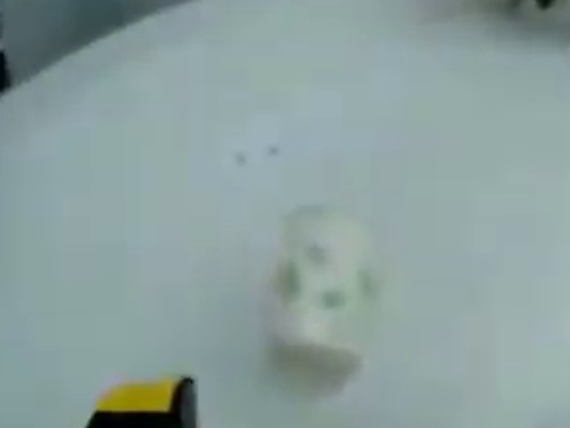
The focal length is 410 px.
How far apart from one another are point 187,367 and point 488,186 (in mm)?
286

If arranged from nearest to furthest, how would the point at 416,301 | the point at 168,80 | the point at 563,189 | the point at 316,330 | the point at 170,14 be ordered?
1. the point at 316,330
2. the point at 416,301
3. the point at 563,189
4. the point at 168,80
5. the point at 170,14

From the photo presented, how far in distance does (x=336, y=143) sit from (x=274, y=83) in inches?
5.75

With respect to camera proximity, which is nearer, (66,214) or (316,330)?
(316,330)

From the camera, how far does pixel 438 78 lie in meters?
0.456

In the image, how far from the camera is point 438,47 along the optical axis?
0.514 meters

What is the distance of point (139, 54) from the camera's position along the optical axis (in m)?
0.635

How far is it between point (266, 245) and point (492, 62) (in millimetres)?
395

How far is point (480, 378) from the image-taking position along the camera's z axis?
0.725 feet

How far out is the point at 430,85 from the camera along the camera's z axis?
0.445 metres

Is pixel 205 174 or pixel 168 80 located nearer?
pixel 205 174

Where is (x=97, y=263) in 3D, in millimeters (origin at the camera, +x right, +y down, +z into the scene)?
(-174, 43, 342)

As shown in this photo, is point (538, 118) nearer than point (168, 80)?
Yes

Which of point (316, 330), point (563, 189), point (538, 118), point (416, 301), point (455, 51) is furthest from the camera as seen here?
point (455, 51)

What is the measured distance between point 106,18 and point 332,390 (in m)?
0.841

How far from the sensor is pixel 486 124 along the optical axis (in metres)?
0.384

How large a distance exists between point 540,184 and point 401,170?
0.426ft

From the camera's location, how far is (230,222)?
34.6 centimetres

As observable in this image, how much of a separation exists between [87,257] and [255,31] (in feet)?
1.444

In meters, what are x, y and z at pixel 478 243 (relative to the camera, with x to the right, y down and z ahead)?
(0.147, 0.024, 0.289)

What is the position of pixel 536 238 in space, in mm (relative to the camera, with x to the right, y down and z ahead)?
(197, 21, 280)

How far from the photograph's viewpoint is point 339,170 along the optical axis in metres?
0.368

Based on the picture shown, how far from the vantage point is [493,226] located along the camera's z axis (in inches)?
11.70
